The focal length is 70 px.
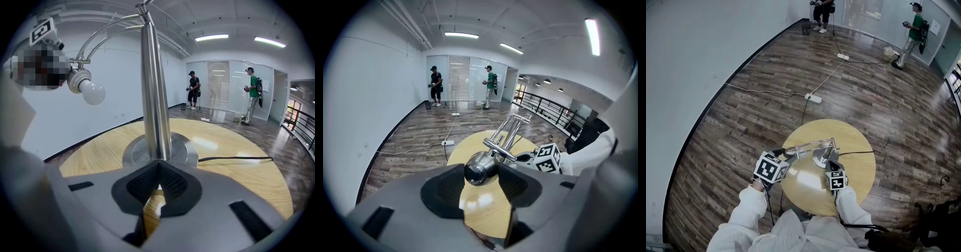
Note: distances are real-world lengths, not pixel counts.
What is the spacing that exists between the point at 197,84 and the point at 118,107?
3.127m

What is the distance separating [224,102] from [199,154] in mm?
4348

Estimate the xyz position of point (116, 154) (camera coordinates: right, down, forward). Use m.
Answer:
(-0.111, 0.081, 0.176)

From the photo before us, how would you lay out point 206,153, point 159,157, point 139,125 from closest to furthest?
1. point 159,157
2. point 206,153
3. point 139,125

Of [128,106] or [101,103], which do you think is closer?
[101,103]

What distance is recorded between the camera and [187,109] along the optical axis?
3262 millimetres

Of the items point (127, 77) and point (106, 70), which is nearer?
point (106, 70)

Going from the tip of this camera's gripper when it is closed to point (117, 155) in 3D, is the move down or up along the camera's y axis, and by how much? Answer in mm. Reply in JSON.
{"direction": "down", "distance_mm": 28}

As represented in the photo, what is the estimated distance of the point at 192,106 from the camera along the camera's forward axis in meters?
3.409

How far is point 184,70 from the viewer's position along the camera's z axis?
3.791 meters

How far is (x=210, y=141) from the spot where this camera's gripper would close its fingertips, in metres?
0.190

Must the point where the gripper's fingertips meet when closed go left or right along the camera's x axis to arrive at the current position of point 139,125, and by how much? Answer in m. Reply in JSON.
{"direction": "left", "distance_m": 0.073}

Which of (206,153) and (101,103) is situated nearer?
(206,153)

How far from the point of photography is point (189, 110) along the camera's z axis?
10.335ft

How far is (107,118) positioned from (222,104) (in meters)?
4.850

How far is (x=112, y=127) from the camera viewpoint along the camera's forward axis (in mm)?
1975

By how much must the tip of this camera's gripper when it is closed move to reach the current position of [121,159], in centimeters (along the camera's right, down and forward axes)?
(-8.1, 3.3, 5.5)

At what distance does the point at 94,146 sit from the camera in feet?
0.655

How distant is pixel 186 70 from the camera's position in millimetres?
3686

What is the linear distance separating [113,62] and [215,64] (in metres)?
4.351

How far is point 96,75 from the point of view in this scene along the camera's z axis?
1330mm

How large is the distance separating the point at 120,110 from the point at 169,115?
1652 millimetres

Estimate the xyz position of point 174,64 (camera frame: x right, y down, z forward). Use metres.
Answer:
(0.835, -3.042, 3.131)

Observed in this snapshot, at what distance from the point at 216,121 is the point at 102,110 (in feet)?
10.767

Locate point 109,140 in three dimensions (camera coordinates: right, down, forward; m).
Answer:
(-0.169, 0.058, 0.233)

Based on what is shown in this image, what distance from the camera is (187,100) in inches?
175.09

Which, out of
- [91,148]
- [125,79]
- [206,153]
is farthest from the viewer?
[125,79]
